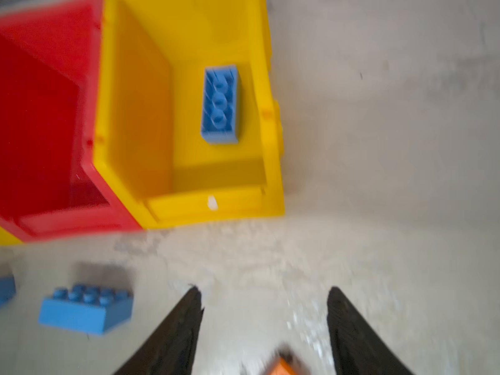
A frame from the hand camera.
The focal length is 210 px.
<question>Estimate the left/right move needed to align the gripper with the studs-up blue brick at column 85, row 312. I need it in inches. Tell me briefly.</question>
<answer>Close to 6.0 inches to the left.</answer>
<question>where's the red container at column 32, row 113 from the tool tip, lateral vertical and depth
I need it in inches. Reply in plain English.</question>
<answer>Approximately 8.9 inches to the left, 2.2 inches up and 5.7 inches forward.</answer>
<question>How far should I advance the hand so its fingertips are level with the studs-up blue brick at column 85, row 312 (inches)? Tell me briefly.</question>
<answer>About 2.0 inches, forward only.</answer>
<question>Work out how far the gripper fingertips are from the end yellow container at column 211, row 202. I need it in inches. Answer in a sentence.</question>
<answer>The end yellow container at column 211, row 202 is 3.5 inches away.</answer>
